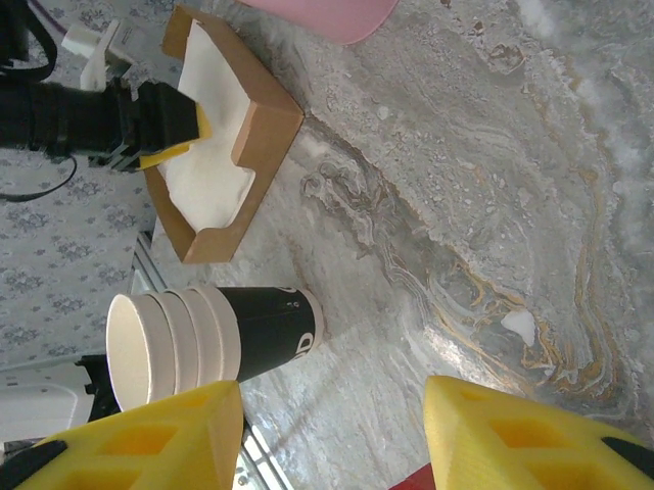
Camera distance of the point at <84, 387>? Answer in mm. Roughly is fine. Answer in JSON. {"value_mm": 411}
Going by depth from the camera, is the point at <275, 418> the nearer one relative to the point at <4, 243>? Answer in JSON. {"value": true}
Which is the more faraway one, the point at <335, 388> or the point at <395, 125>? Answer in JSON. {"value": "point at <335, 388>"}
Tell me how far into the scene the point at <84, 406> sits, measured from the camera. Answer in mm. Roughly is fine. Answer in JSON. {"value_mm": 410}
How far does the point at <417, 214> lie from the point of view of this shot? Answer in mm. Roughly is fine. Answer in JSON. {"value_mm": 286}
